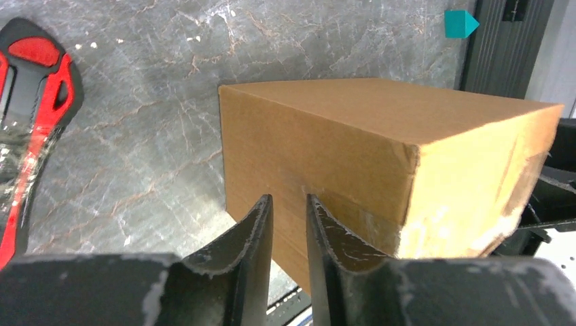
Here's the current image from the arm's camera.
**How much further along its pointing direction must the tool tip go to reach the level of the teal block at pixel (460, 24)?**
Roughly 27.5 centimetres

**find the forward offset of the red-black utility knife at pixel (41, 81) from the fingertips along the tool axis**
Roughly 4.3 centimetres

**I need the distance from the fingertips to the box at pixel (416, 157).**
Roughly 6.9 centimetres

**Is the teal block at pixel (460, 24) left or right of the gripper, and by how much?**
Right by 20.8 centimetres

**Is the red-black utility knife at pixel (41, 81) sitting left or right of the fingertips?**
Left

